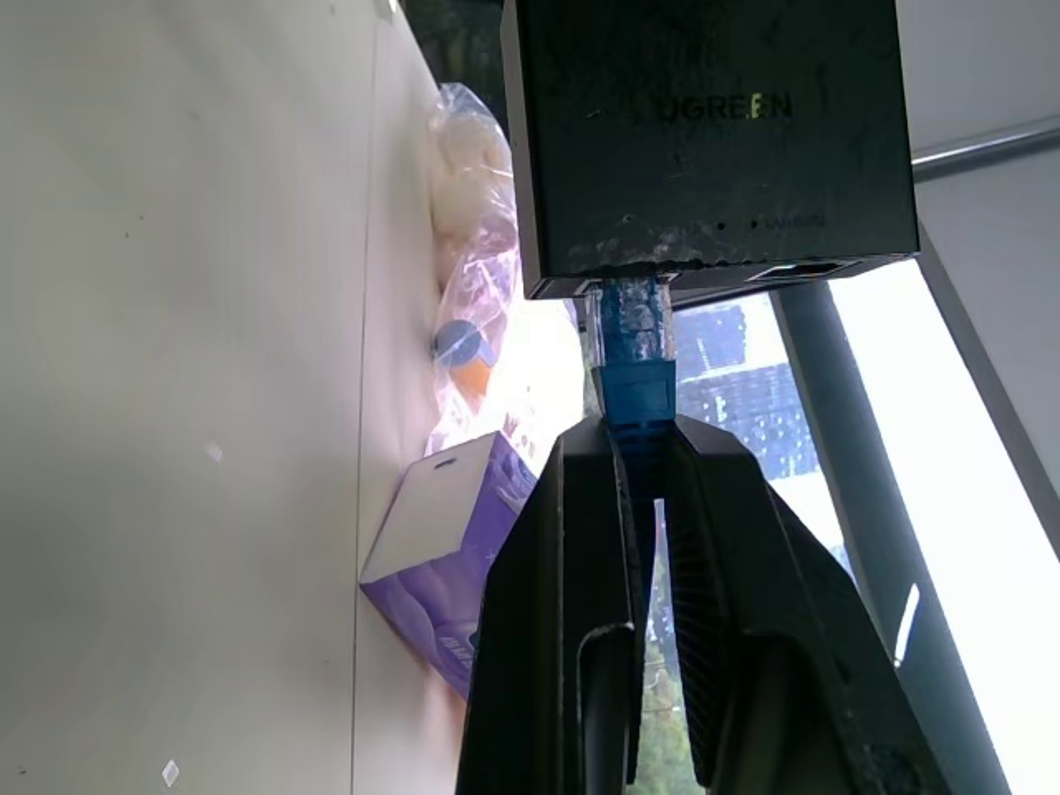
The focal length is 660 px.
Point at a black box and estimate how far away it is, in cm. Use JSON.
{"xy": [716, 144], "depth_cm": 8.2}
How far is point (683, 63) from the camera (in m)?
0.081
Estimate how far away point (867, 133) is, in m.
0.083
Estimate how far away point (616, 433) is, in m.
0.090
